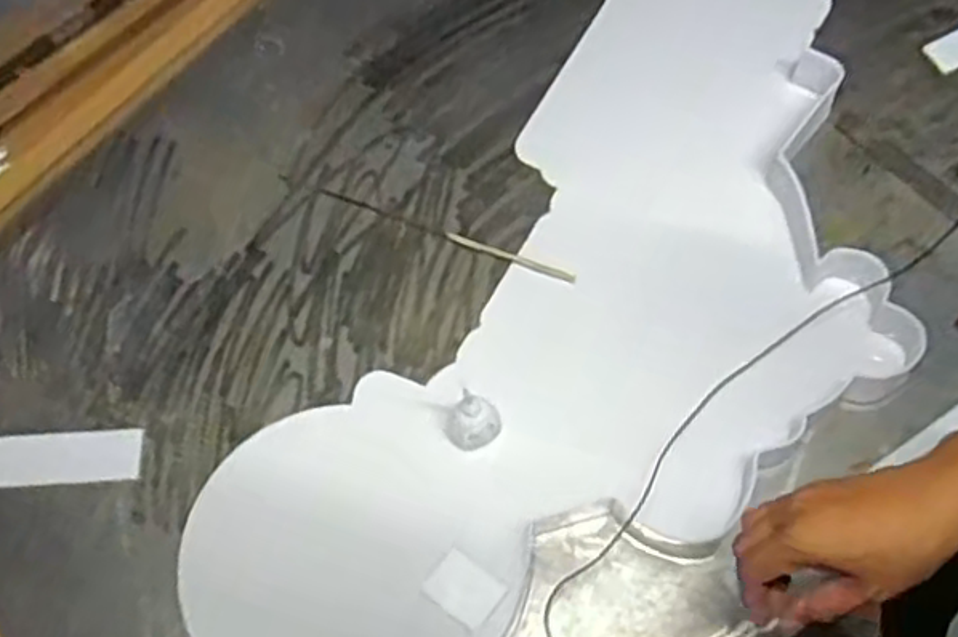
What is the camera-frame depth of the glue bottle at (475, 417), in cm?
83.8
